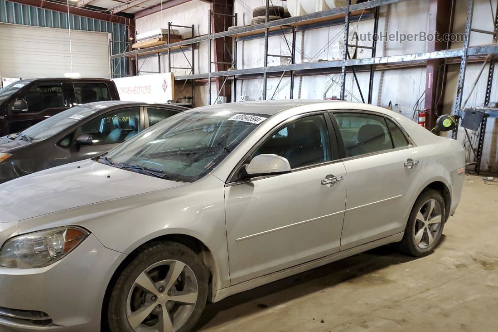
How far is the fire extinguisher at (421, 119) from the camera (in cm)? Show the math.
Endpoints: (424, 109), (422, 126)
True size ≈ 33.6 cm
Apparent size = √((424 - 422)² + (126 - 109)²) = 17 px
Focal length ≈ 440 px
Depth = focal length × true size / apparent size = 440 × 33.6 / 17 = 869.6 cm
